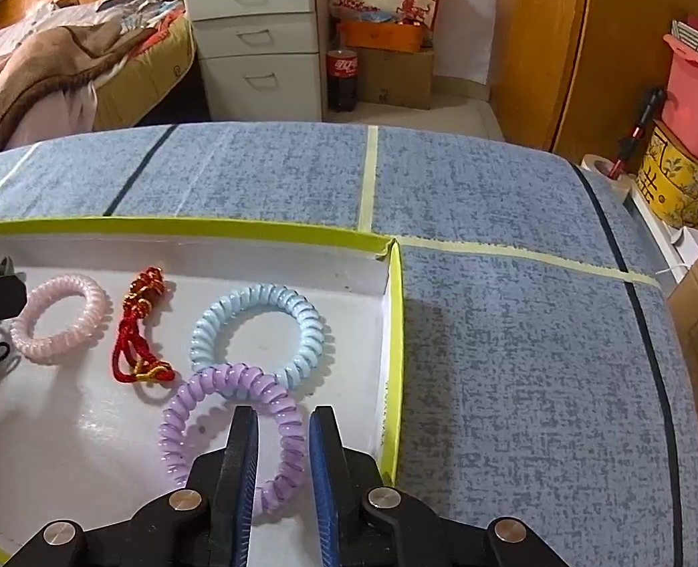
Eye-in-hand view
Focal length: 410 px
What is the depth value of point x=461, y=102? roughly 1516 millimetres
Okay, point x=17, y=52 versus point x=142, y=544: which one's closer to the camera? point x=142, y=544
Say whether point x=479, y=364 sits closer to the lens than point x=58, y=13 does. Yes or no? yes
How much distance separates the camera from point x=257, y=301? roughly 171 millimetres
What depth would a depth sensor at the camera report for point x=50, y=357? roughly 150 millimetres
How far are point x=58, y=13 and point x=461, y=102 from each other? roughly 1656 millimetres
Measure how far point x=50, y=357 and point x=17, y=52 are from each other. roughly 981 millimetres
Please determine how far apart point x=142, y=544 and point x=257, y=301 are. roughly 122 millimetres
